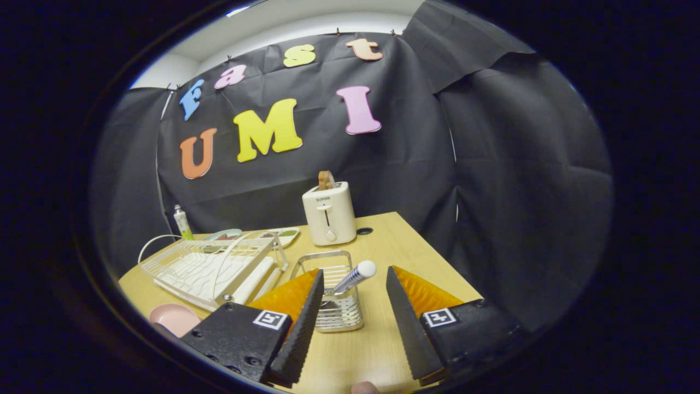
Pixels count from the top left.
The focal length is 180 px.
<question>How much farther away does the wooden table located at 377,235 sit than the spoon located at 354,276?
(A) 168 mm
(B) 780 mm
(C) 362 mm</question>
<answer>C</answer>
<question>How much further away from here is pixel 456,230 than pixel 404,244?
(A) 820 mm
(B) 419 mm</question>
<answer>B</answer>
<question>please estimate depth for pixel 422,284
(A) 177 mm
(B) 506 mm
(C) 105 mm
(D) 299 mm</question>
<answer>C</answer>
